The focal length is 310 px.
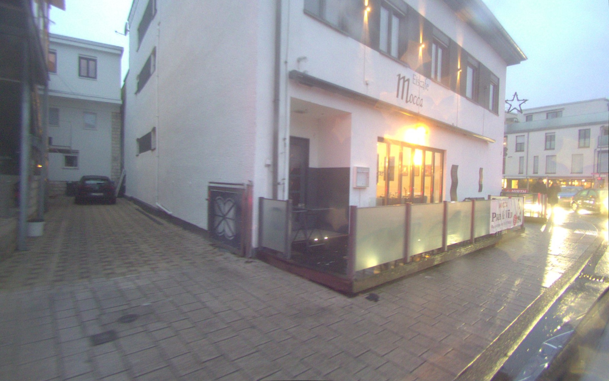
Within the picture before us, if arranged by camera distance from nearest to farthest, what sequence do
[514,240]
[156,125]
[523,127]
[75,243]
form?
[75,243], [514,240], [156,125], [523,127]

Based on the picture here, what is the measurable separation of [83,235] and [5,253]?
231cm

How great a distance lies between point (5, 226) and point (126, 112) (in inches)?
701

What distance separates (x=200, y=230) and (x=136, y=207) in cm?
888

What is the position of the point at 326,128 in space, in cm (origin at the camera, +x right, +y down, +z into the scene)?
(66, -142, 800)

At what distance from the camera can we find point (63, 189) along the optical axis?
20.6 m

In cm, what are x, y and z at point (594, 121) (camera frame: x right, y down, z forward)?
(3718, -792, 3979)

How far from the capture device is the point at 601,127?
39189 mm

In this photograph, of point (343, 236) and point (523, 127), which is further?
point (523, 127)

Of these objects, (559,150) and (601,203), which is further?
(559,150)

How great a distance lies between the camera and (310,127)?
313 inches

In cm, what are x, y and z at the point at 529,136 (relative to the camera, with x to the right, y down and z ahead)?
(3344, -702, 4594)

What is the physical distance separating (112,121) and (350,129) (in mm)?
20470

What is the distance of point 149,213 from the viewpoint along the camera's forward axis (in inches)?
519

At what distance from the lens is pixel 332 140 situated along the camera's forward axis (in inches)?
309

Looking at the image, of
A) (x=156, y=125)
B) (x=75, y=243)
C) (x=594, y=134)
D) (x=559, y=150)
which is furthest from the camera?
(x=559, y=150)

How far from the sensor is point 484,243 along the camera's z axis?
704 cm

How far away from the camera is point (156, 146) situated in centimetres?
1231

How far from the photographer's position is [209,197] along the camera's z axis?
6.90 metres

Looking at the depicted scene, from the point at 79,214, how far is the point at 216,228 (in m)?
8.13

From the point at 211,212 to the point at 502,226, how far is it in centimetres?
717

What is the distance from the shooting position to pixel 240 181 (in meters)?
6.07

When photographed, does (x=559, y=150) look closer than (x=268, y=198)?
No
